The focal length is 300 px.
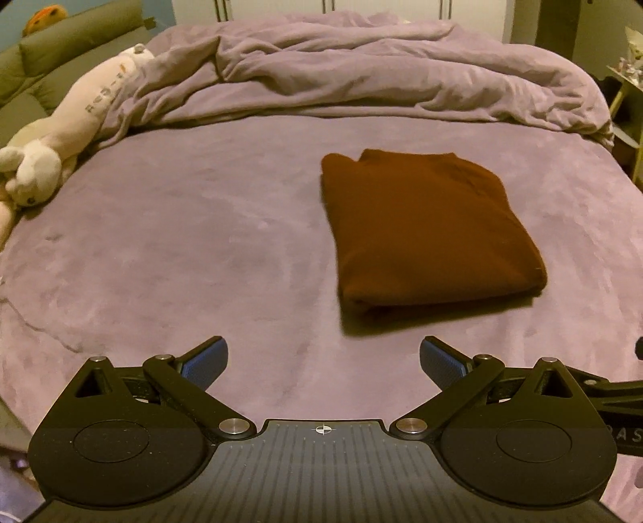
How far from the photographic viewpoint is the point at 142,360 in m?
0.27

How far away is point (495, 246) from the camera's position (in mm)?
261

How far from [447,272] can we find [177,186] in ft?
1.41

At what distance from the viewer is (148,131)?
616mm

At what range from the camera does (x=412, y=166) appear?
0.38m

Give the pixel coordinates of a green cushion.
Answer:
(60, 44)

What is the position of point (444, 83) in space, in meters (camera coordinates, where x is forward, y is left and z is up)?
(0.507, -0.255, 0.379)

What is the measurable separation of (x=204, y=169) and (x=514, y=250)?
0.48 meters

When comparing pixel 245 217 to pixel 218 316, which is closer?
pixel 218 316

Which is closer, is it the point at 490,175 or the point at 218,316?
the point at 218,316

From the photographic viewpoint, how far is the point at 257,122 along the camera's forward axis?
1.866 feet

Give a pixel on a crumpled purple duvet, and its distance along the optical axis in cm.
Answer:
(362, 73), 52.6 cm

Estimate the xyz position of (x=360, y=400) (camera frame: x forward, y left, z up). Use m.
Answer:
(0.233, -0.032, -0.113)

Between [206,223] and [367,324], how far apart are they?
256 mm

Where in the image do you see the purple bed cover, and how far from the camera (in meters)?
(181, 250), 0.360 meters

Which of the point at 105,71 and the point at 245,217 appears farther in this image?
the point at 105,71

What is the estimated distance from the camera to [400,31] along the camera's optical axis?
74.8 centimetres

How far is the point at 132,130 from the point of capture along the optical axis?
0.63 metres

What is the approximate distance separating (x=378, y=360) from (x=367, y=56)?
2.008 feet

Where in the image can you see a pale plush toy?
[60, 133]

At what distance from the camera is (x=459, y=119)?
1.762ft

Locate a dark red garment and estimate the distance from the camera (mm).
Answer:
[426, 225], 284 mm
